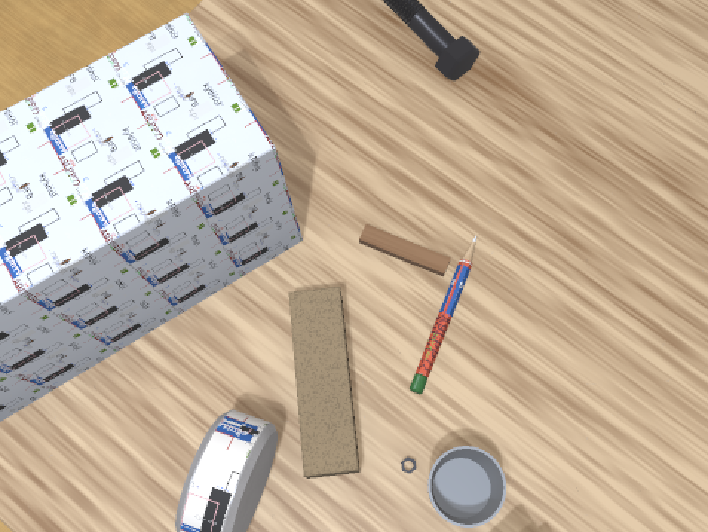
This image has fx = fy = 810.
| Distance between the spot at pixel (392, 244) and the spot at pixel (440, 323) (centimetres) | 6.8 |
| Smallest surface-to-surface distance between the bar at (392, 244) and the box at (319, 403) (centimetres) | 4.4 |
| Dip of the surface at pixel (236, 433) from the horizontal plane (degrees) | 43 |
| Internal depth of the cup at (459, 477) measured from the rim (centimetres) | 3.6 |
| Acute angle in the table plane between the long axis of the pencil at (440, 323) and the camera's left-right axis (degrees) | 67 |
